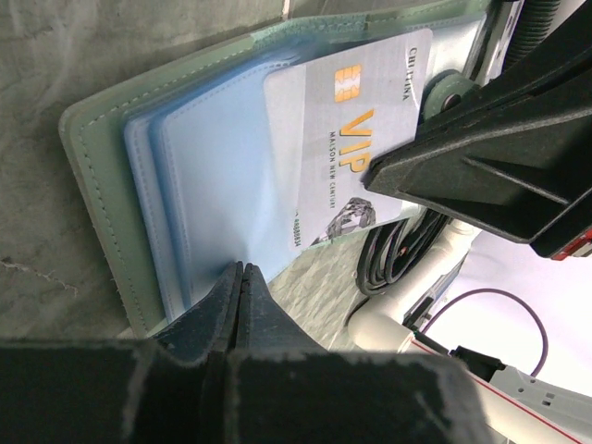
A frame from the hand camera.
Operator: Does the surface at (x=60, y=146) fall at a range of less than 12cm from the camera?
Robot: Yes
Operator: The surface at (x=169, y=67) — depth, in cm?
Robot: 9.4
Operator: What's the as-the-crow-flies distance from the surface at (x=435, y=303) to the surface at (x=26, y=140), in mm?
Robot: 766
